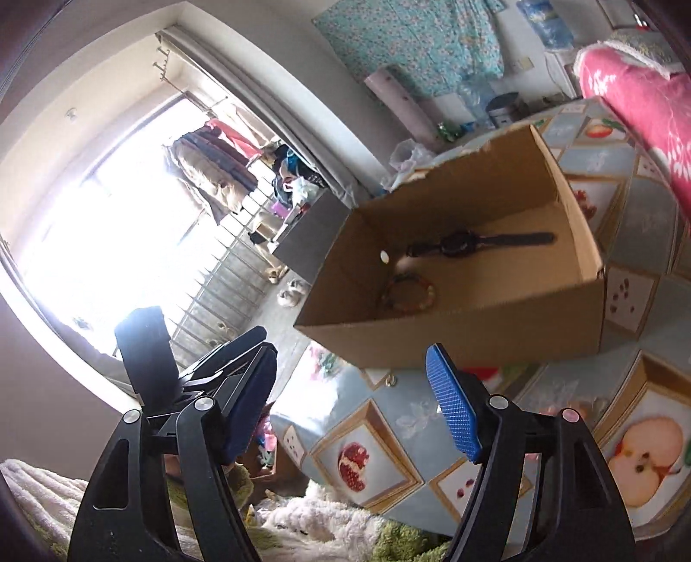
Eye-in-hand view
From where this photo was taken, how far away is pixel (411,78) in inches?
60.5
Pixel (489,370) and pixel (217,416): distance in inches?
9.0
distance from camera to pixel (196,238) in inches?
86.1
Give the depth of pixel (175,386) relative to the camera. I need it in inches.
9.1
